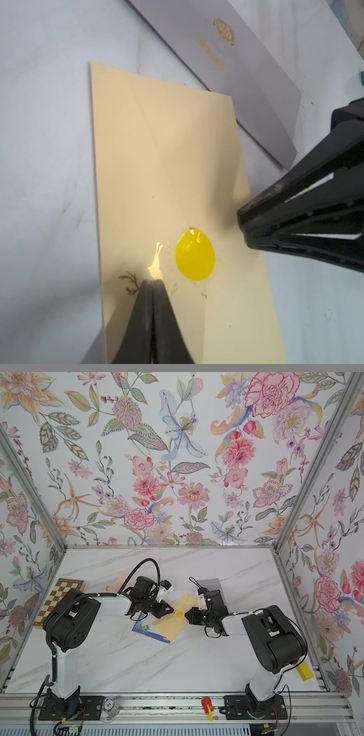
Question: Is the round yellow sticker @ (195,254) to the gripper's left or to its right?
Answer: Right

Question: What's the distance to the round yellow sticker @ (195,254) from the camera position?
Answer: 11.6 centimetres

